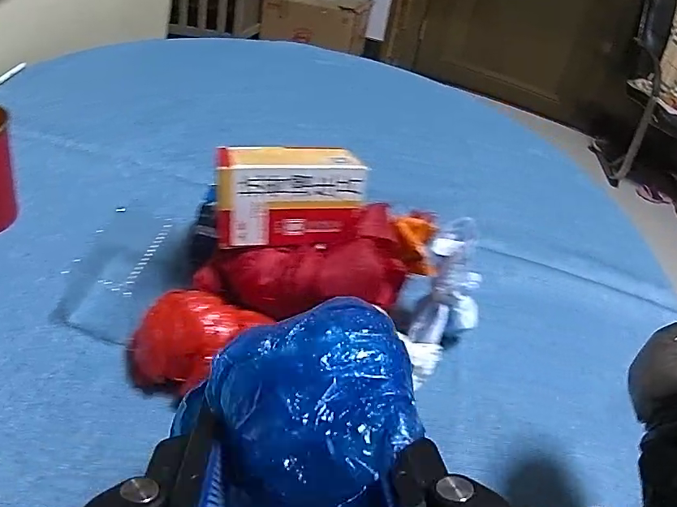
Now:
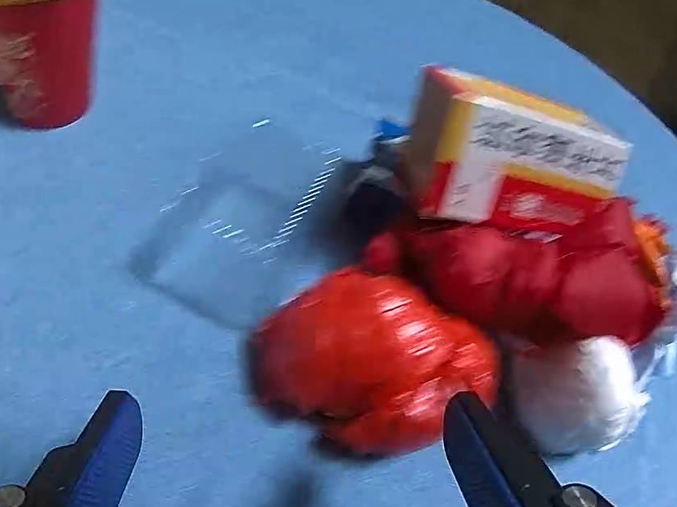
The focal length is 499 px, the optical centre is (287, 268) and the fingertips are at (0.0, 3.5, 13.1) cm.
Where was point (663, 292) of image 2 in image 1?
[423, 262]
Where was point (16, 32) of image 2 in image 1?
out of view
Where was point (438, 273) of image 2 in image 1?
[237, 283]
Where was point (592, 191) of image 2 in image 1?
[343, 204]
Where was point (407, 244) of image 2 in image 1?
[220, 268]
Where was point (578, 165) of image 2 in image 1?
[323, 190]
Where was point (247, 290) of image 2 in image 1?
[125, 319]
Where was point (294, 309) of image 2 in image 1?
[140, 322]
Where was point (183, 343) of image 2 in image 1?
[89, 357]
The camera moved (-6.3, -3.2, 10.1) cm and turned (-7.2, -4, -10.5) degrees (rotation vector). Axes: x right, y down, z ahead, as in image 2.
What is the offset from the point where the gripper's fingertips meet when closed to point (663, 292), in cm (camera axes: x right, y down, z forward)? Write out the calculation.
Match in image 1: (423, 262)
Lens distortion: too large to triangulate
Depth ~ 17.3 cm
Right of the camera ~ 16.5 cm
Down from the camera ~ 1.1 cm
From the fingertips = (right, down, depth) - fingertips = (16.5, 1.1, 17.3) - (0.0, 3.5, 13.1) = (16.5, -2.4, 4.2) cm
Is that point where the fingertips would close? no
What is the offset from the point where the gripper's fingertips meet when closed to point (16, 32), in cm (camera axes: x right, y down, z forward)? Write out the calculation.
Match in image 1: out of view, so can't triangulate
Depth ~ 20.6 cm
Right of the camera ~ -13.8 cm
Down from the camera ~ -12.0 cm
From the fingertips = (right, down, depth) - fingertips = (-13.8, -12.0, 20.6) - (0.0, 3.5, 13.1) = (-13.8, -15.5, 7.5) cm
Is that point where the fingertips would close? no
